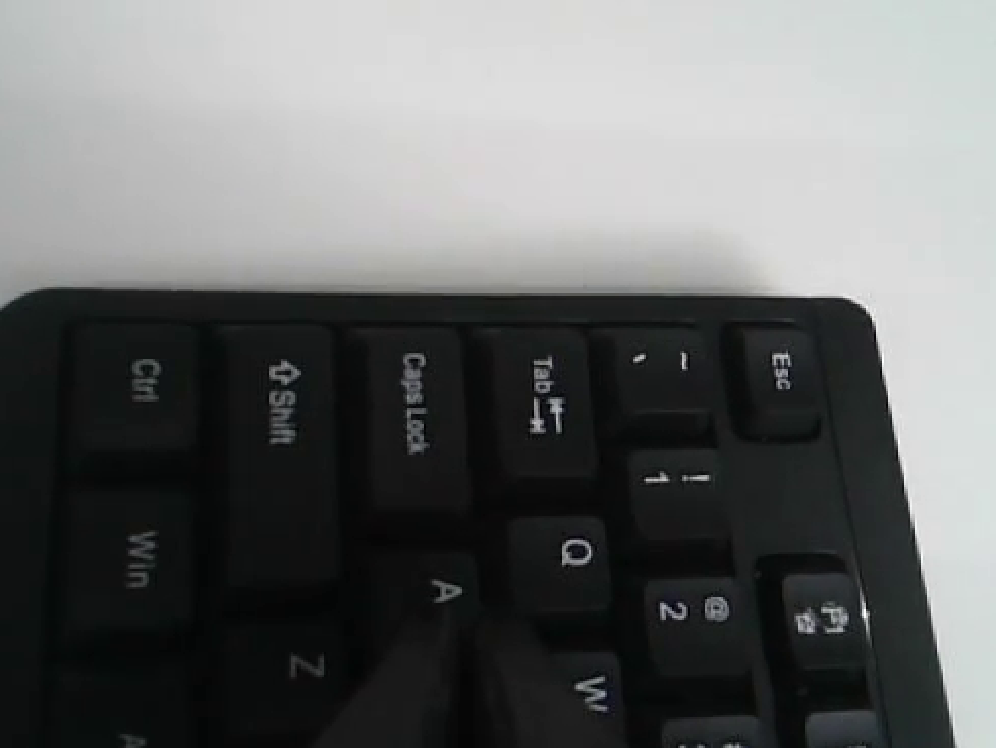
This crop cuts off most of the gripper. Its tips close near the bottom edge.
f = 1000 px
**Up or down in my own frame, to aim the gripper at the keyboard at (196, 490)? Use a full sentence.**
For pointing at the keyboard at (196, 490), the required vertical shift in the gripper's own frame is up.

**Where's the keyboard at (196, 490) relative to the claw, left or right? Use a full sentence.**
To center on the keyboard at (196, 490), the arm must translate left.

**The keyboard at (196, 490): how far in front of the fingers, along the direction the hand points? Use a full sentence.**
The approach-axis offset between the TCP and the keyboard at (196, 490) is 2.5 cm.

